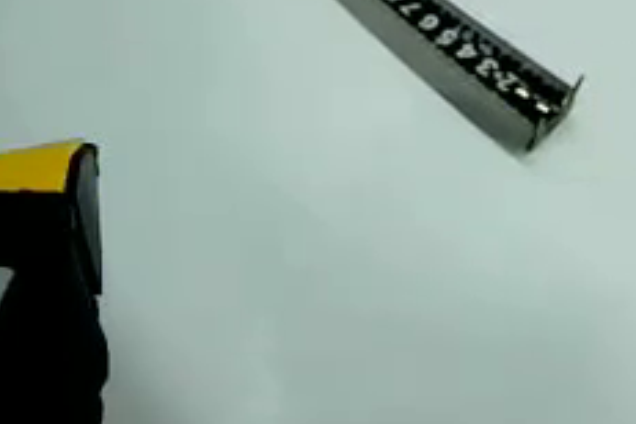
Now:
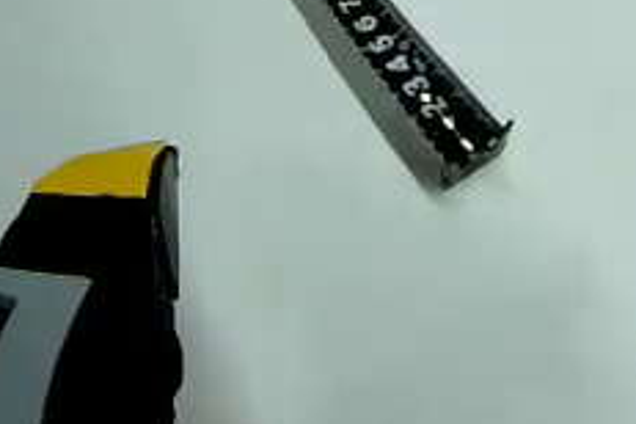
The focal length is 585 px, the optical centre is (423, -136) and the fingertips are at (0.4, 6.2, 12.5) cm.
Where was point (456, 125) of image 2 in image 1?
[530, 93]
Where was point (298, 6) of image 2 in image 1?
[356, 16]
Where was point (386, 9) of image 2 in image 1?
[444, 8]
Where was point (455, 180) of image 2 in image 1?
[540, 138]
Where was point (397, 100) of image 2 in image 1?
[476, 81]
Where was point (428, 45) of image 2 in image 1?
[490, 32]
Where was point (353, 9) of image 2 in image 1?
[415, 11]
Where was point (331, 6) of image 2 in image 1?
[395, 11]
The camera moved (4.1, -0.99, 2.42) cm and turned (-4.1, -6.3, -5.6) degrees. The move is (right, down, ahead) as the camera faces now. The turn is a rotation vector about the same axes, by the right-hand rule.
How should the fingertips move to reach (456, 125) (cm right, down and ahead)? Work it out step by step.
Match in image 1: (530, 93)
Lens distortion: significant, but it mostly cancels in the depth
Corrected for the turn = (530, 93) rotated by (4.1, 6.3, 5.6) degrees = (573, 63)
Disparity in x = 573 - 456 = 117 px
Pixels from centre = 573 - 423 = 150 px
Depth = (focal length × move right - pixels from centre × move ahead) / disparity = (585 × 4.1 - 150 × 2.42) / 117 = (2398.5 - 363) / 117 = 2035.5 / 117 = 17.4 cm
Right of the camera ≈ 1.1 cm
Down from the camera ≈ 8.4 cm
From the fingertips = (right, down, depth) - fingertips = (1.1, 8.4, 17.4) - (0.4, 6.2, 12.5) = (0.7, 2.2, 4.9) cm
If I closed now, would that point be between the fingertips? no
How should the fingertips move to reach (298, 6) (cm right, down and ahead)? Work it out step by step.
Match in image 1: (356, 16)
Lens distortion: small
Corrected for the turn = (356, 16) rotated by (4.1, 6.3, 5.6) degrees = (409, -33)
Disparity in x = 409 - 298 = 111 px
Pixels from centre = 409 - 423 = -14 px
Depth = (focal length × move right - pixels from centre × move ahead) / disparity = (585 × 4.1 - (-14) × 2.42) / 111 = (2398.5 - (-33.88)) / 111 = 2432.38 / 111 = 21.9 cm
Right of the camera ≈ -4.8 cm
Down from the camera ≈ 5.5 cm
From the fingertips = (right, down, depth) - fingertips = (-4.8, 5.5, 21.9) - (0.4, 6.2, 12.5) = (-5.2, -0.7, 9.4) cm
If I closed now, would that point be between the fingertips? no
